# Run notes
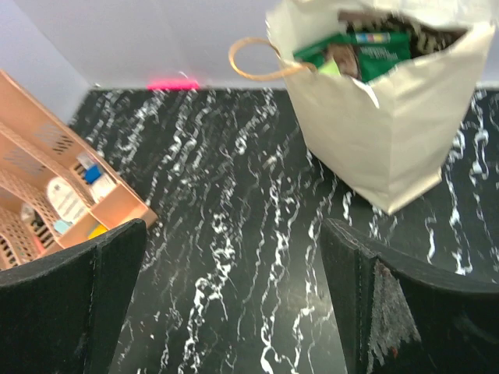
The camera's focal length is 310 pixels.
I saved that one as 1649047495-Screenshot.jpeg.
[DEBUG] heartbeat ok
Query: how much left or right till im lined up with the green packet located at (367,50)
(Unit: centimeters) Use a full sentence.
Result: The lateral move that lines the hand up with the green packet located at (367,50) is 19.6 cm to the right.
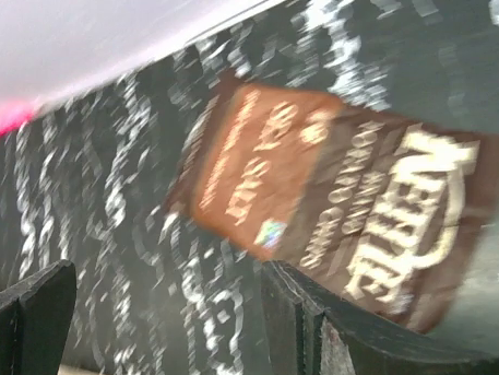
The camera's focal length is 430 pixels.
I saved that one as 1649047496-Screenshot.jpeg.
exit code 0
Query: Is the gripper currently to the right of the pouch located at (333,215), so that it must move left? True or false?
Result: false
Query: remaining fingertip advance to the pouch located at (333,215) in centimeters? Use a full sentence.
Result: To be level with the pouch located at (333,215), the gripper must still advance 15.6 cm.
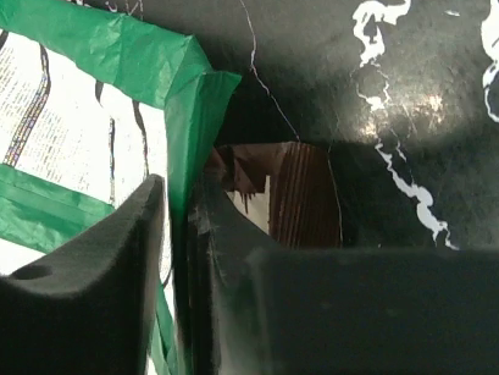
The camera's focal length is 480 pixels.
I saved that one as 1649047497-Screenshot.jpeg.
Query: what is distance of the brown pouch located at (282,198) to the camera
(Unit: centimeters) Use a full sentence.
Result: In camera coordinates, the brown pouch located at (282,198) has a depth of 16.5 cm.
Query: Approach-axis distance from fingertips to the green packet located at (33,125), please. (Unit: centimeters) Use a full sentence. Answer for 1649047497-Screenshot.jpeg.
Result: The remaining forward travel before the fingers are even with the green packet located at (33,125) is 5.9 cm.
